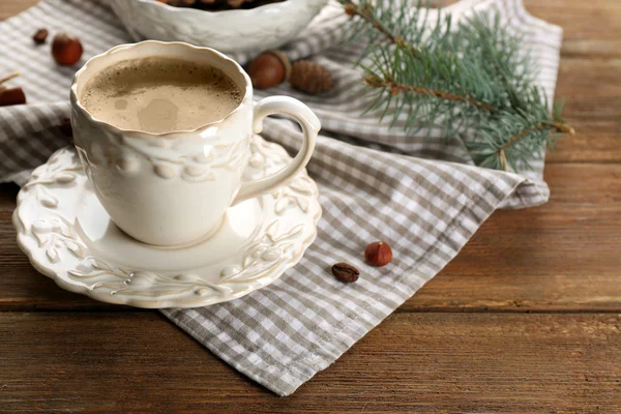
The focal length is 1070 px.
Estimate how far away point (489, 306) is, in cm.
54.4
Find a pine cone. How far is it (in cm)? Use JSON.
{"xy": [311, 77], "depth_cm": 69.4}
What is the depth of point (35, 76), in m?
0.688
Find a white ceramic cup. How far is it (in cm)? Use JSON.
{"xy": [182, 158], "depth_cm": 49.7}
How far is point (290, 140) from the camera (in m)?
0.636
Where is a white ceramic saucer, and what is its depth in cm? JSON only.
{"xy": [152, 270], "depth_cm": 52.6}
